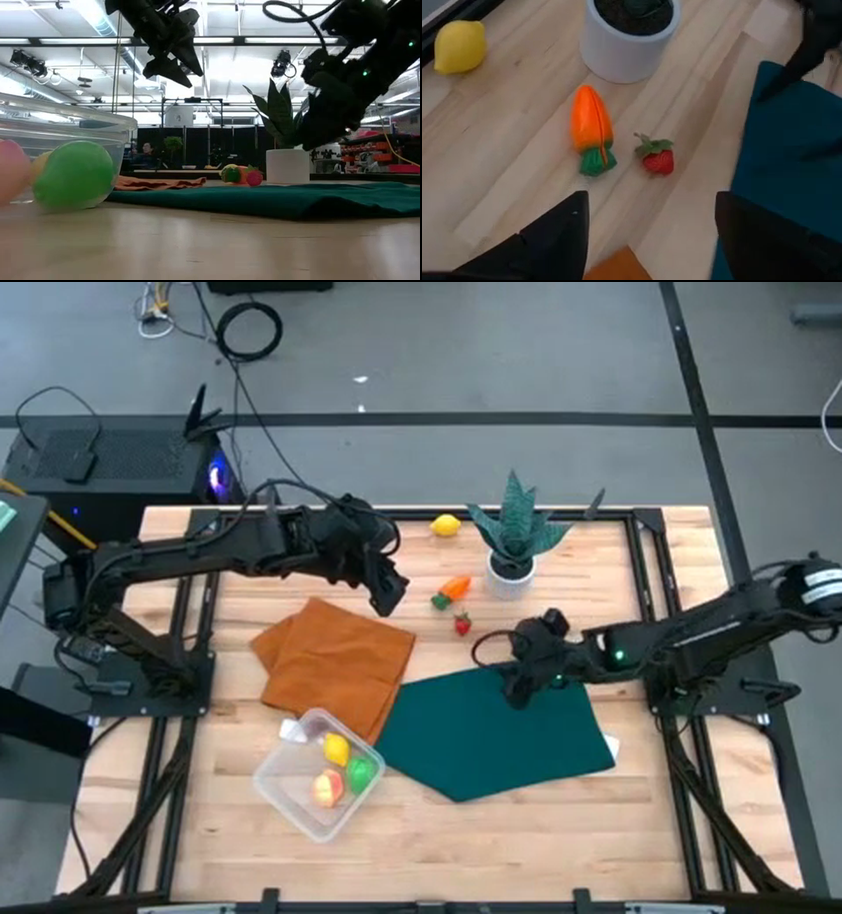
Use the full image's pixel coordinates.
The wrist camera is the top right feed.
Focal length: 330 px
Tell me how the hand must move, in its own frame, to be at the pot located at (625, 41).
left by 0.010 m, up by 0.049 m, forward by 0.223 m
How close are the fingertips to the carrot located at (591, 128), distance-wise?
0.202 m
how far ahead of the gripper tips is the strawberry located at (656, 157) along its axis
0.203 m
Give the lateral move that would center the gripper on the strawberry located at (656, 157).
right by 0.021 m
